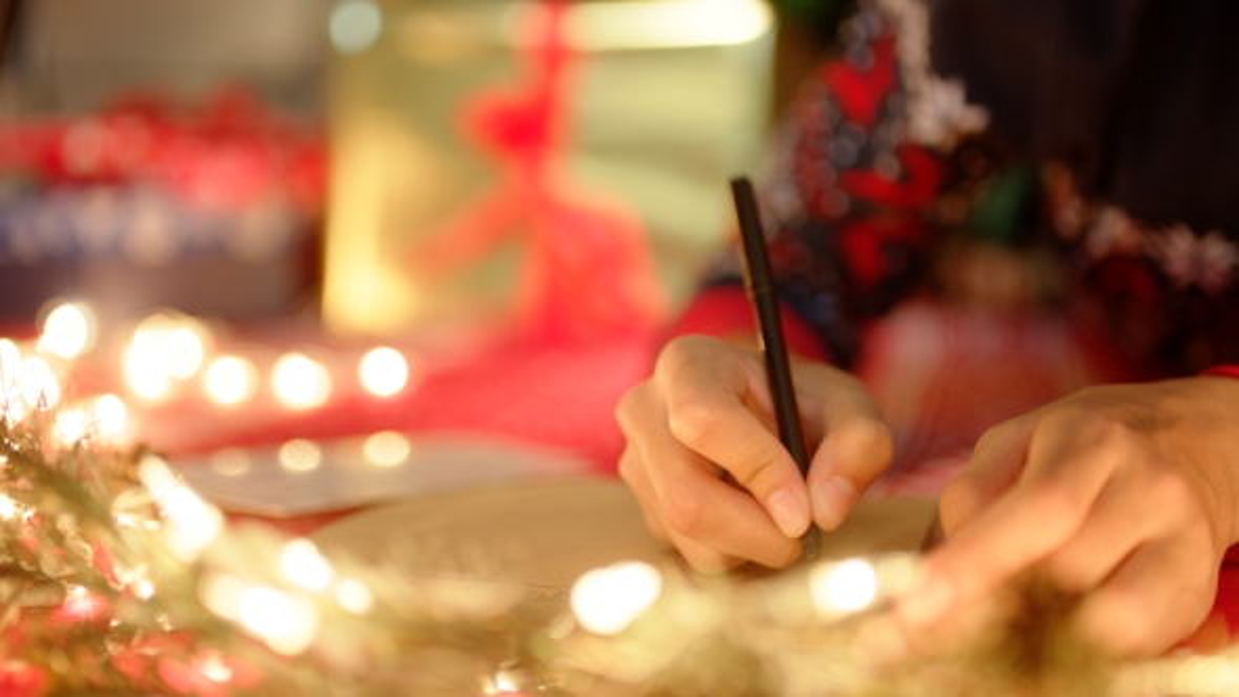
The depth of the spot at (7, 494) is 510 mm.
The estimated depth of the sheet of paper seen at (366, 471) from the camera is 774 mm.
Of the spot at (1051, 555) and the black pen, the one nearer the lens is the spot at (1051, 555).
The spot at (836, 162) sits 957 mm from the camera.
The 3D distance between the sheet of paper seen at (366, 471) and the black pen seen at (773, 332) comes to 239 mm.
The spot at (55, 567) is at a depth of 494 mm.
